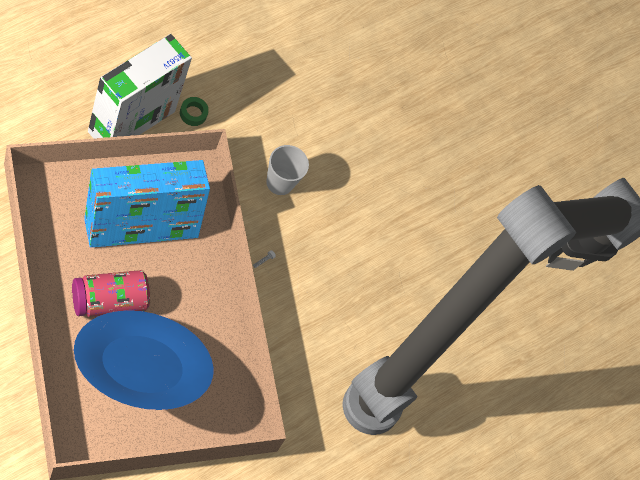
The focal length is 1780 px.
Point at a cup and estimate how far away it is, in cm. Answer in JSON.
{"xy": [286, 169], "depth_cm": 334.6}
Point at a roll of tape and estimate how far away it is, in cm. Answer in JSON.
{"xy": [197, 104], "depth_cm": 336.3}
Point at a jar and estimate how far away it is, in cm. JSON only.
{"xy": [110, 293], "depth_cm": 309.8}
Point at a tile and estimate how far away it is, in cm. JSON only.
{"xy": [565, 263], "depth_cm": 314.9}
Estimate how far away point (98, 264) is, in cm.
319.3
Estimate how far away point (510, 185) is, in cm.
345.7
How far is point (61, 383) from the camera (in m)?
3.086
